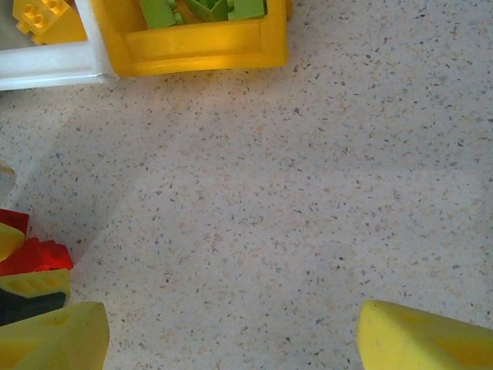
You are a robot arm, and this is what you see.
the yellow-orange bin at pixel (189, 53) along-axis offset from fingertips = 17.8 centimeters.
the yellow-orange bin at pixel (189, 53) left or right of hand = Left.
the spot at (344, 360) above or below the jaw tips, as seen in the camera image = Below.
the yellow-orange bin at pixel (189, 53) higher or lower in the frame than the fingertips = Higher.
